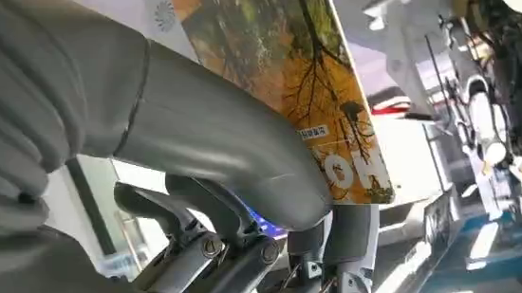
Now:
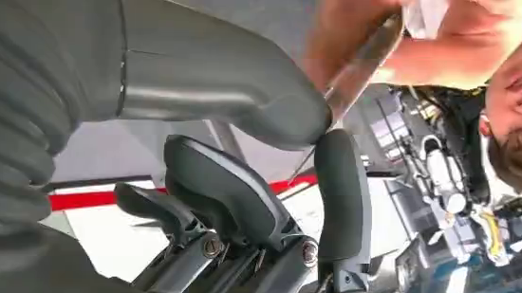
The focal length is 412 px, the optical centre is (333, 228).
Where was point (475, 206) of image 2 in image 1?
[515, 158]
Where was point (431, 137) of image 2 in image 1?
[478, 78]
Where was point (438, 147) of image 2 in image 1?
[484, 90]
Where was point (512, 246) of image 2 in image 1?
out of view
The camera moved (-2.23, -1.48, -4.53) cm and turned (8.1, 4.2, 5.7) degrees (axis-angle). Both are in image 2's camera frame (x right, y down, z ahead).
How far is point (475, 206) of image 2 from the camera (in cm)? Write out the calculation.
In image 1: (515, 158)
Lens distortion: small
Corrected for the turn = (515, 158) rotated by (-8.1, -4.2, -5.7) degrees = (473, 203)
Parallax in y = 203 − 206 = -3 px, too small to triangulate
Depth by eye ≈ 197.0 cm
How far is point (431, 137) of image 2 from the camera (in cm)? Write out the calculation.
In image 1: (478, 78)
Lens distortion: small
Corrected for the turn = (478, 78) rotated by (-8.1, -4.2, -5.7) degrees = (428, 132)
Parallax in y = 132 − 137 = -5 px, too small to triangulate
Depth by eye ≈ 189.7 cm
